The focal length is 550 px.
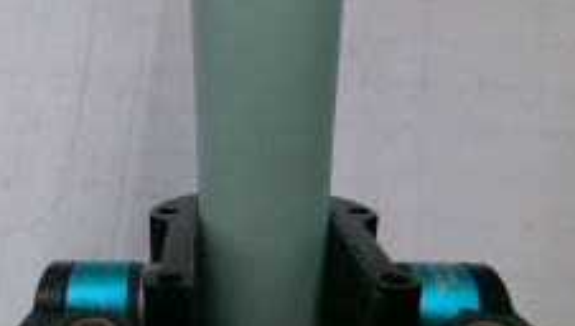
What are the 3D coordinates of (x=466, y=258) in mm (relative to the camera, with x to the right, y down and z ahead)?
(70, 38, 228)

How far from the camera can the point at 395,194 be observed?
0.774 feet

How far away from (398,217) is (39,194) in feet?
0.51

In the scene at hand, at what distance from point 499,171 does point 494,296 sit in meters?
0.17

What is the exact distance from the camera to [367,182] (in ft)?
0.78

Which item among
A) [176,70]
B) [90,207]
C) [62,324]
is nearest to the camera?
[62,324]

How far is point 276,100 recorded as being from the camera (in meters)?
0.09

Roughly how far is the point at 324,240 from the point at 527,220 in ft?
0.54

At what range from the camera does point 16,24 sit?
0.851 ft

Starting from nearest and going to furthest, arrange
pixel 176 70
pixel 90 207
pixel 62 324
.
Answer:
pixel 62 324
pixel 90 207
pixel 176 70

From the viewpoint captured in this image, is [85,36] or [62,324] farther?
[85,36]

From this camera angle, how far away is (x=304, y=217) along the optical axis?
0.09m

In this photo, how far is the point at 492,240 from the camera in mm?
231

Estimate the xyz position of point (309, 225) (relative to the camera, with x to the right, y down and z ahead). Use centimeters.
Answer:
(0.3, 1.0, 9.2)

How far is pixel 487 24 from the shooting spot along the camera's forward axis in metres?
0.26

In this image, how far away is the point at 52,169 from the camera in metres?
0.24

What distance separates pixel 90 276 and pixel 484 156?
0.20 m

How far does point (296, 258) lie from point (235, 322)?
15mm

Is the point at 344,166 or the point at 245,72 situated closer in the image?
the point at 245,72

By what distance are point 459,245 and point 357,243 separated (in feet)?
0.50

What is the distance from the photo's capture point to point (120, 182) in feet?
0.77

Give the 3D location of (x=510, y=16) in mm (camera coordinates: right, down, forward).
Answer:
(94, -62, 262)
